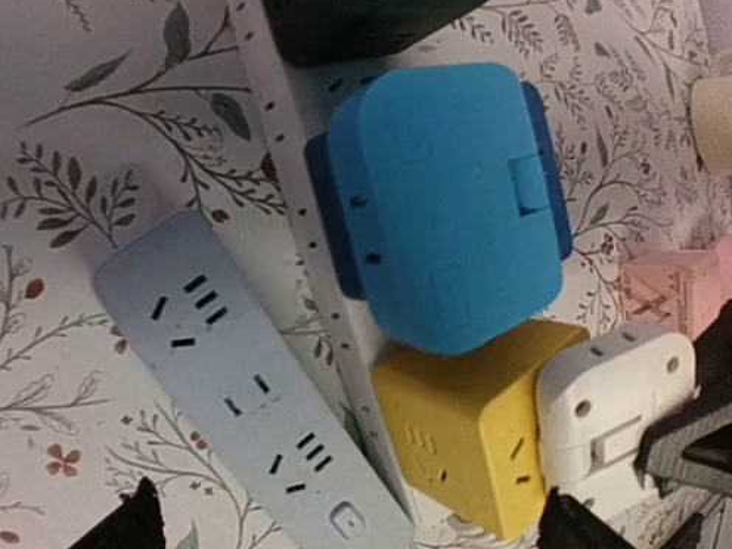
To stop the plug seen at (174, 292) from being pushed sideways into the blue cube socket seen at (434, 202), which side of the plug should a stopper go on, left or right, as the camera sees it?
=> right
In a mirror-image copy of the picture, is the plug farther right than the blue cube socket?
=> yes
